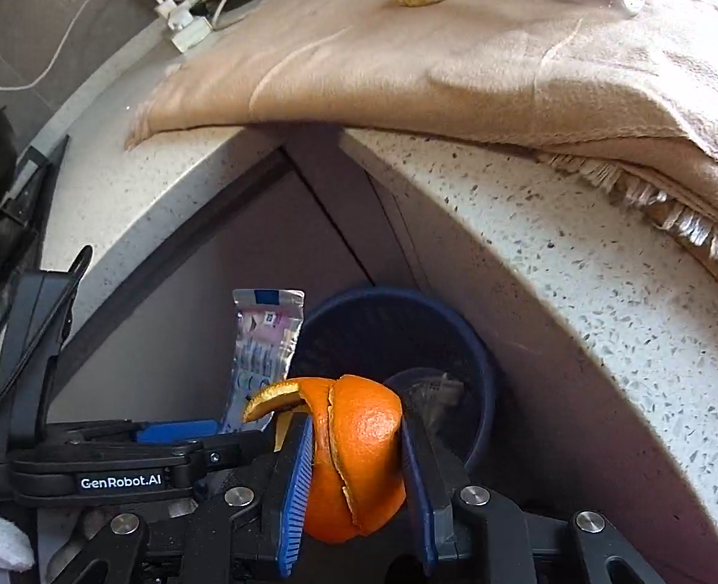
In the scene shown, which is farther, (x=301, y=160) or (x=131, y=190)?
(x=301, y=160)

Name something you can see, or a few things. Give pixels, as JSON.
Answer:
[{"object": "blue basket", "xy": [463, 359]}]

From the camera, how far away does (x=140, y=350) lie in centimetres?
31.2

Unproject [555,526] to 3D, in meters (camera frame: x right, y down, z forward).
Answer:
(0.043, 0.050, 0.065)

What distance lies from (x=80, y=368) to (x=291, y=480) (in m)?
0.31

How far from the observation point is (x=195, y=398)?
397 mm

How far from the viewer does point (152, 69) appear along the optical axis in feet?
1.40

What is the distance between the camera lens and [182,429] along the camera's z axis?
0.23 metres

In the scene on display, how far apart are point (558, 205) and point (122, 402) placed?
16.14 inches

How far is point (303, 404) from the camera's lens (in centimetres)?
12.3

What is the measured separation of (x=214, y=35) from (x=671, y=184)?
1.653ft

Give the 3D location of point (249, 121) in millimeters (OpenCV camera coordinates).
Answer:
(-68, -107, 216)

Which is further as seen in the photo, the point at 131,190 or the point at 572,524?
the point at 131,190

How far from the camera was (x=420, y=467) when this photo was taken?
87mm

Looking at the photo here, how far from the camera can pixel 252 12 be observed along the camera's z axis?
1.098 feet

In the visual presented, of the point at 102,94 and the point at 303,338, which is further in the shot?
the point at 102,94

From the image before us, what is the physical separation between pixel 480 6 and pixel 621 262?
18.1cm

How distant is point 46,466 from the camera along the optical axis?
10.2cm
